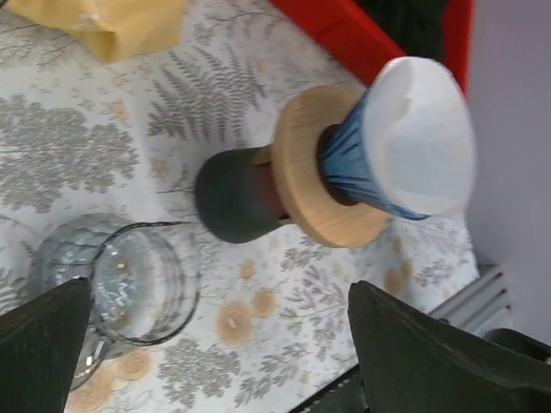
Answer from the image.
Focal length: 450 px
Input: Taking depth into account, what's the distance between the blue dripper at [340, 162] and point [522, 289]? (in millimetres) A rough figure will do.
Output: 644 millimetres
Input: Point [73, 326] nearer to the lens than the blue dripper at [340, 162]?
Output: Yes
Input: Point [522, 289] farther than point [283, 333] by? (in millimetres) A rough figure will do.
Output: 337 millimetres
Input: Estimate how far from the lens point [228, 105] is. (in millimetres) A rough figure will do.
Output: 462 millimetres
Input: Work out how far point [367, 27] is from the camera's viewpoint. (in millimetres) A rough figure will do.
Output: 509 millimetres
